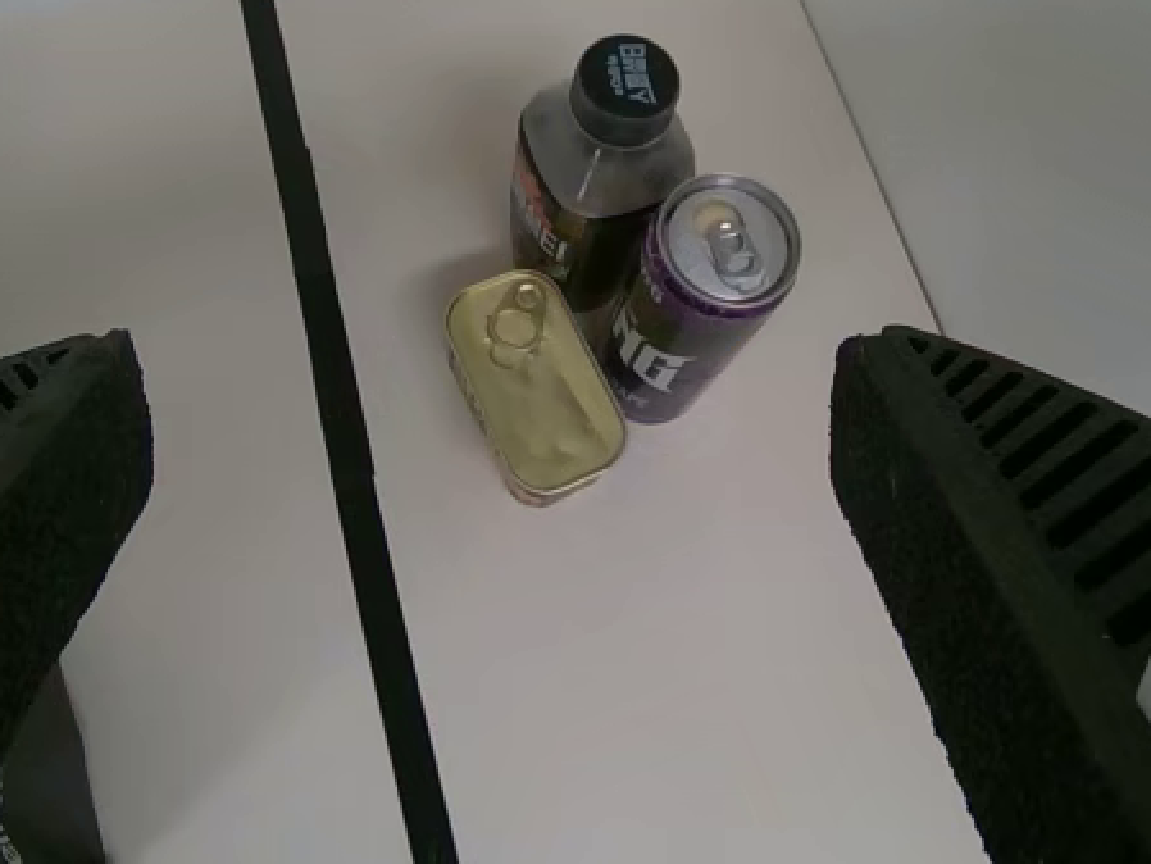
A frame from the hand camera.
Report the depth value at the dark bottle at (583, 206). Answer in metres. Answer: 0.405 metres.
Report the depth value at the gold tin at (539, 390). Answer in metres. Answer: 0.447 metres.
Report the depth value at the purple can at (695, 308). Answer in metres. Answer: 0.367 metres.
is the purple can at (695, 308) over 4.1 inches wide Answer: No.
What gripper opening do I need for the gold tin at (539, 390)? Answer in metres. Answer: 0.059 metres.
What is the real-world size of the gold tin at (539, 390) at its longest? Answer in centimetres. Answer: 10.3 centimetres.
